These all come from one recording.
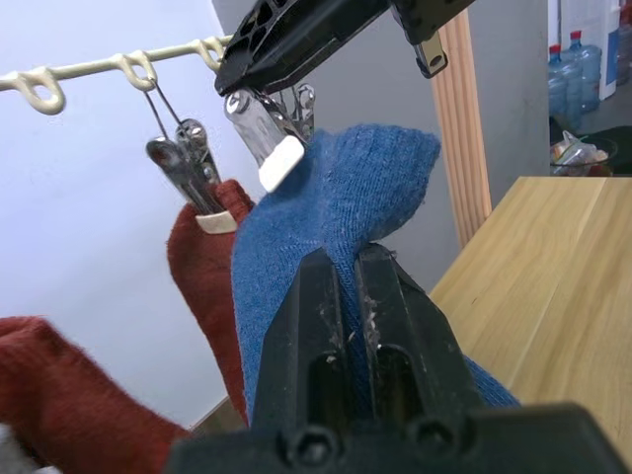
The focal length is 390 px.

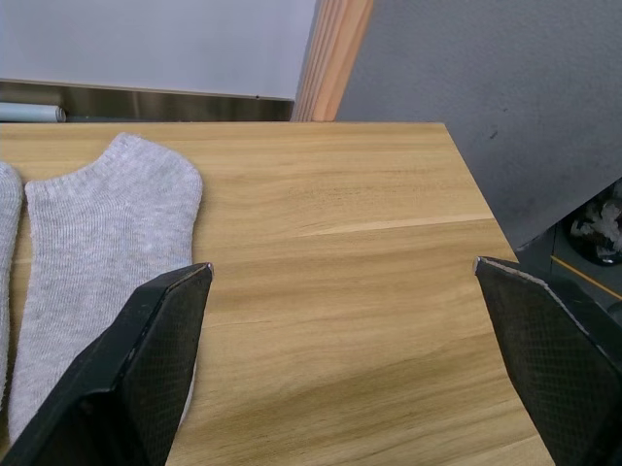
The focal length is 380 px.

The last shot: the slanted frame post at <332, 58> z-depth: 0.257 metres
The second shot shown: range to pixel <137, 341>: 0.065 metres
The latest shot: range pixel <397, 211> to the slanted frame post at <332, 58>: 0.118 metres
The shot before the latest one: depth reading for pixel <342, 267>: 0.090 metres
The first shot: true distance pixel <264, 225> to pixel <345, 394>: 0.075 metres
